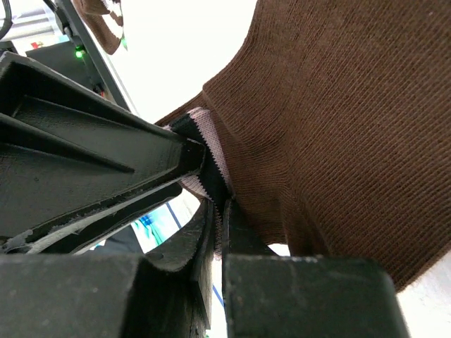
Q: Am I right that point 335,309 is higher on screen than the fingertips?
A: No
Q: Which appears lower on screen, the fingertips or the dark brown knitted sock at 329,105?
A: The fingertips
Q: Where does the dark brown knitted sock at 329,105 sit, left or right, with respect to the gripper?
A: Right
